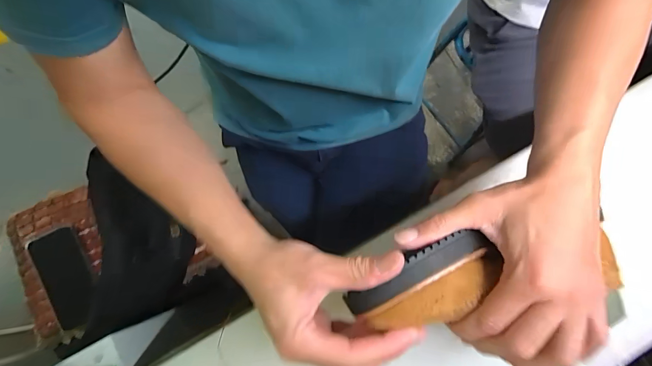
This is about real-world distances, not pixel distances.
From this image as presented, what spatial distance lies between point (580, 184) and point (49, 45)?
1.378 feet

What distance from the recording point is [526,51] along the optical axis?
1.867ft

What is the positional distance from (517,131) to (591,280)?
0.481 m

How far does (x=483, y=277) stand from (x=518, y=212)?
0.059 meters

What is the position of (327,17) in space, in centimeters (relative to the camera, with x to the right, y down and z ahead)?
(0.1, -13.3, 25.8)

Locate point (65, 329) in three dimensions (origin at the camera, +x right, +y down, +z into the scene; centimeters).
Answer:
(-41.0, 23.1, 50.7)

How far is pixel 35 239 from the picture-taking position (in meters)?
0.543

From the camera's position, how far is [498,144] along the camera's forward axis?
68.3 cm

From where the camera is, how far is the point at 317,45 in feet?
0.933

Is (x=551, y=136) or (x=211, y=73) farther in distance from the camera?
(x=211, y=73)

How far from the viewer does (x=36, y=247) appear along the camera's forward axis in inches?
20.78

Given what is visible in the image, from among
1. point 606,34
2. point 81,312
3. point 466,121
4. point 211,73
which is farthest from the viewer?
point 466,121

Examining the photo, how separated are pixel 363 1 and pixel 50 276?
0.622 meters

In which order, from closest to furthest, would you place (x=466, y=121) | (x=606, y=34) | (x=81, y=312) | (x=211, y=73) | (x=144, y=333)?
(x=606, y=34), (x=144, y=333), (x=211, y=73), (x=81, y=312), (x=466, y=121)

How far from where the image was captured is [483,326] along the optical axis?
24.3 cm

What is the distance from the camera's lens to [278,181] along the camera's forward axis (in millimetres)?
523

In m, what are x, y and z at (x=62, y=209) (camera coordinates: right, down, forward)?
(-0.459, 0.047, 0.562)

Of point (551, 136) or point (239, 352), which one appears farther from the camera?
point (239, 352)

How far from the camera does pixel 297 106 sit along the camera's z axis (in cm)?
39.9

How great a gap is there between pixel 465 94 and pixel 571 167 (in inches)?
43.24

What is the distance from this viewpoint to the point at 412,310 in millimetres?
246

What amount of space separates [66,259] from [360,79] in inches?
21.93

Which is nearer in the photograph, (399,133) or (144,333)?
(144,333)
